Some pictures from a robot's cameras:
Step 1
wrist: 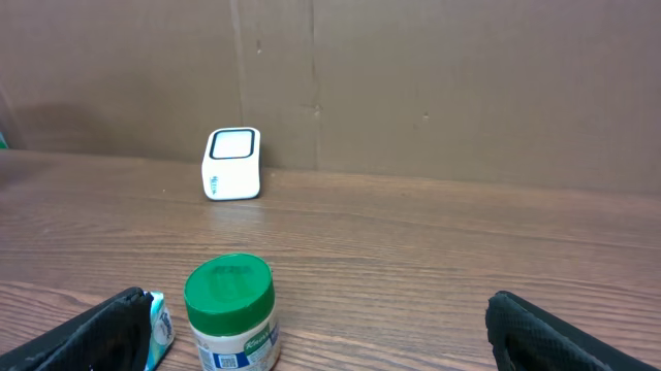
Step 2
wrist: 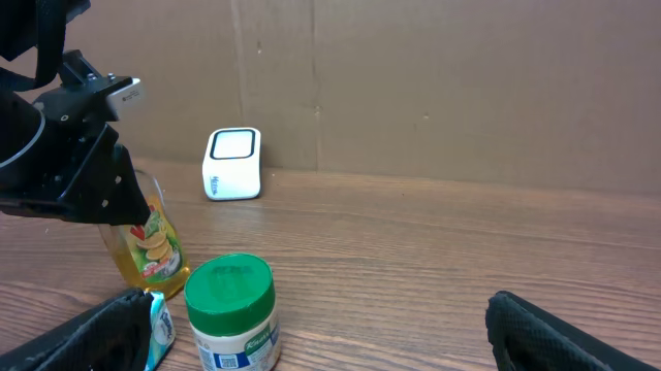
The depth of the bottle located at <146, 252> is 0.316 m.
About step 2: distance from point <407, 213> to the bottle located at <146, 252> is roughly 0.349 m
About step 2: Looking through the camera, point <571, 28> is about 0.469 m away.
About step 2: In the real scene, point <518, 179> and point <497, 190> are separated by 0.048 m, point to point.
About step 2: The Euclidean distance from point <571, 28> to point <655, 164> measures 0.255 m.
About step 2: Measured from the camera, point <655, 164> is 0.516 m away.
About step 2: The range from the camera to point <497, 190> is 0.563 m.
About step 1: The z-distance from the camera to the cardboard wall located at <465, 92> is 0.542 m.
